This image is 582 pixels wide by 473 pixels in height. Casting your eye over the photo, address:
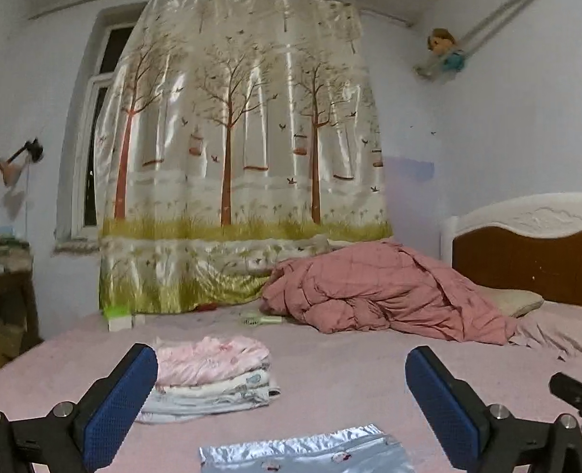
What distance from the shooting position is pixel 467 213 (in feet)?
5.02

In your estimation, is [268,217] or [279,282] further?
[268,217]

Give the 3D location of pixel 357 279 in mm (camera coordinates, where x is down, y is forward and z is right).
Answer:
(162, 1117, 259)

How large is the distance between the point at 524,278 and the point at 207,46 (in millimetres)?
1990

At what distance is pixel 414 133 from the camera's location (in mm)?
1672

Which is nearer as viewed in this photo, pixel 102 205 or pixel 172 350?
pixel 172 350

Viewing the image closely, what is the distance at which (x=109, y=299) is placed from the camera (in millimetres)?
1068

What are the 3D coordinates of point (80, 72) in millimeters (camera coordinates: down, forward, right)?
(-1012, 1220, -1215)

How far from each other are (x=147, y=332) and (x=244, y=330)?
36.1 centimetres

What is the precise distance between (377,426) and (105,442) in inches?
20.51

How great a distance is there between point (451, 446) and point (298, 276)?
1.06m

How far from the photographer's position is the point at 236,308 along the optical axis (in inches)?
50.97

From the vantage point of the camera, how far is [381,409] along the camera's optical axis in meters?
0.50

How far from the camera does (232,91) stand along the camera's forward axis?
1.42 metres

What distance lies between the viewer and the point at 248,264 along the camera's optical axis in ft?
4.33

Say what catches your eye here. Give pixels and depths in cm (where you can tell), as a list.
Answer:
- pink bed sheet [328, 372]: 68.8 cm
- headboard [559, 247]
- crumpled pink quilt [377, 295]: 107.2 cm

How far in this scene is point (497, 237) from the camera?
4.111ft
